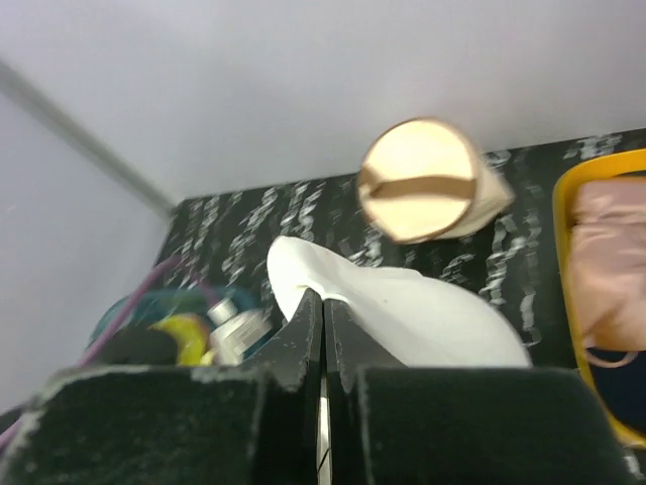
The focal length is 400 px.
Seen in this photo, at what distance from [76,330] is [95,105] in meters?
0.446

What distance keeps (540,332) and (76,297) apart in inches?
32.90

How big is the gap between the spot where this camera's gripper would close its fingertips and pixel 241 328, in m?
0.261

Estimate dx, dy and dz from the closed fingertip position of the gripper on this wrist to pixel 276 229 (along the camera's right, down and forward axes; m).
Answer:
(-0.100, -0.053, 0.640)

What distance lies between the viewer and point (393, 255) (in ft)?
2.113

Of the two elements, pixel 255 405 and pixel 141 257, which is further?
pixel 141 257

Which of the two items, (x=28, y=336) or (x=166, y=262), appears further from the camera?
(x=166, y=262)

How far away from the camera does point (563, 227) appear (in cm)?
45.0

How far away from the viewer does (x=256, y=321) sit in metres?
0.402

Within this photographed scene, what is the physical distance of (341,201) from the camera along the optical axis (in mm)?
754

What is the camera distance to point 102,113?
2.489 feet

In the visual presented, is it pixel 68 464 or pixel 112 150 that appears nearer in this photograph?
pixel 68 464

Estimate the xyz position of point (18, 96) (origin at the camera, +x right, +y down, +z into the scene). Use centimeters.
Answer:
(-56.4, -27.5, 71.5)

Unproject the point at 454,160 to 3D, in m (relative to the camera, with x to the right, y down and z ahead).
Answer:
(0.159, -0.108, 0.491)

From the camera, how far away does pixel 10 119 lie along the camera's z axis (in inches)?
27.78

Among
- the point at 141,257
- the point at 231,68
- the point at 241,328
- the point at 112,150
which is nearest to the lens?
the point at 241,328

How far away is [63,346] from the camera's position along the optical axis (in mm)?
767

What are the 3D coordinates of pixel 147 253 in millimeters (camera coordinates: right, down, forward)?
(-433, 15, 952)

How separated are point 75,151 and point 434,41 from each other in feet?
2.378

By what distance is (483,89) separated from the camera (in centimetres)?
57.3

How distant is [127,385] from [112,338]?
33.4 centimetres

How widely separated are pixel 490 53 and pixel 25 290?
2.832ft

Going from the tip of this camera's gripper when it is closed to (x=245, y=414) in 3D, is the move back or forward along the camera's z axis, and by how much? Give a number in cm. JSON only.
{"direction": "back", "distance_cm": 11.7}

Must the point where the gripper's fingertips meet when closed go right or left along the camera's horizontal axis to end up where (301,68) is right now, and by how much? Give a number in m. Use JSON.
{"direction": "left", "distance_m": 0.037}

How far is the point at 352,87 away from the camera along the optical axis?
609mm

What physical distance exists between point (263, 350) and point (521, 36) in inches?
22.28

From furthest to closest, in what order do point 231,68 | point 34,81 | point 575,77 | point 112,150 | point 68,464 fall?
point 112,150 → point 34,81 → point 231,68 → point 575,77 → point 68,464
